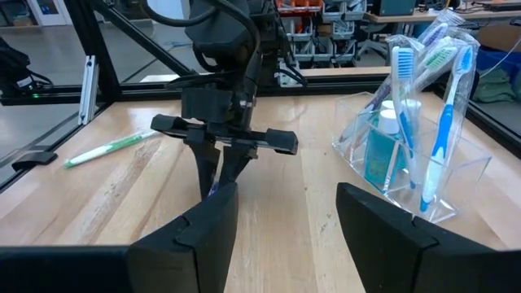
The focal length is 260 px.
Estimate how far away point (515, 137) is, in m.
0.375
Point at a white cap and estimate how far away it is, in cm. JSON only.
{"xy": [387, 122], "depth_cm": 29.4}
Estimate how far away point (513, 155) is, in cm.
37.1
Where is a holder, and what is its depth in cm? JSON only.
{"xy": [464, 169], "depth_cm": 30.3}
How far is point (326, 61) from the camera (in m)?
2.107
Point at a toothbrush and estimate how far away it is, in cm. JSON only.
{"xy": [461, 65], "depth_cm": 24.1}
